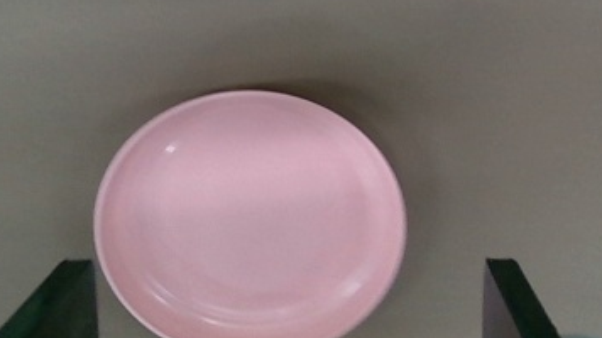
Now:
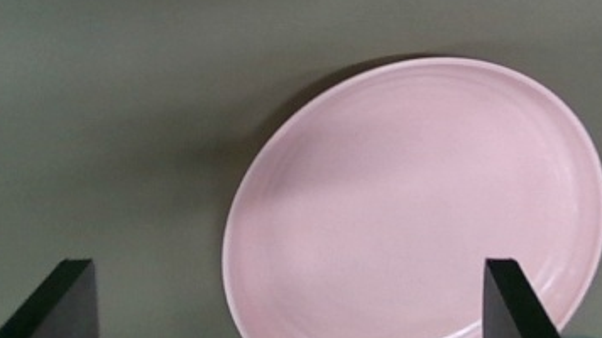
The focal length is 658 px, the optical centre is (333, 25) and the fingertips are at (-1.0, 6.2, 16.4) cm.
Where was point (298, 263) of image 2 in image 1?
[160, 235]
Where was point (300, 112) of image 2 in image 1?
[155, 119]
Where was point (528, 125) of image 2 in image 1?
[341, 147]
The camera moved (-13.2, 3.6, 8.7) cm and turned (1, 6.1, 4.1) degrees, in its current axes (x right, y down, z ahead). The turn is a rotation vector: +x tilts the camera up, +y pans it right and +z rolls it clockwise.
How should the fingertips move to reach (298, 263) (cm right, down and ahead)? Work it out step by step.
Same point in image 1: (160, 235)
Lens distortion: small
Corrected for the turn = (160, 235) rotated by (-1, -6.1, -4.1) degrees = (98, 270)
Parallax in x = 98 - 298 = -200 px
Pixels from centre = 98 - 333 = -235 px
Depth = (focal length * move right - pixels from centre * move ahead) / parallax = (658 * (-13.2) - (-235) * 8.7) / (-200) = (-8685.6 - (-2044.5)) / (-200) = -6641.1 / (-200) = 33.2 cm
Right of the camera = (x - centre x) * depth / focal length = (298 - 333) * 33.2 / 658 = -1.8 cm
Down from the camera = (y - centre y) * depth / focal length = (263 - 25) * 33.2 / 658 = 12.0 cm
Offset = (right, down, depth) - fingertips = (-1.8, 12.0, 33.2) - (-1.0, 6.2, 16.4) = (-0.8, 5.8, 16.8) cm
If I closed now, would that point be between the fingertips? no
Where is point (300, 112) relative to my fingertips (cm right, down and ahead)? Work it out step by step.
Same point in image 1: (155, 119)
Lens distortion: small
Corrected for the turn = (155, 119) rotated by (-1, -6.1, -4.1) degrees = (85, 150)
Parallax in x = 85 - 300 = -215 px
Pixels from centre = 85 - 333 = -248 px
Depth = (focal length * move right - pixels from centre * move ahead) / parallax = (658 * (-13.2) - (-248) * 8.7) / (-215) = (-8685.6 - (-2157.6)) / (-215) = -6528 / (-215) = 30.4 cm
Right of the camera = (x - centre x) * depth / focal length = (300 - 333) * 30.4 / 658 = -1.5 cm
Down from the camera = (y - centre y) * depth / focal length = (112 - 25) * 30.4 / 658 = 4.0 cm
Offset = (right, down, depth) - fingertips = (-1.5, 4.0, 30.4) - (-1.0, 6.2, 16.4) = (-0.5, -2.2, 14.0) cm
If I closed now, would that point be between the fingertips? no
